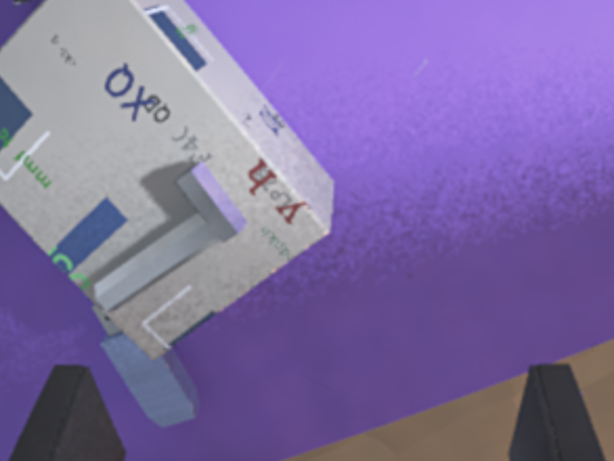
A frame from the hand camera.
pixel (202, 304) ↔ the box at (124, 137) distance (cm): 4.7
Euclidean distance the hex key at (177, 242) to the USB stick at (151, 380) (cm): 7.9
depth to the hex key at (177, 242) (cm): 15.2
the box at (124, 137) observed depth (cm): 15.0
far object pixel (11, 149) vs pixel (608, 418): pixel (608, 418)
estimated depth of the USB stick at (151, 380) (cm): 21.2
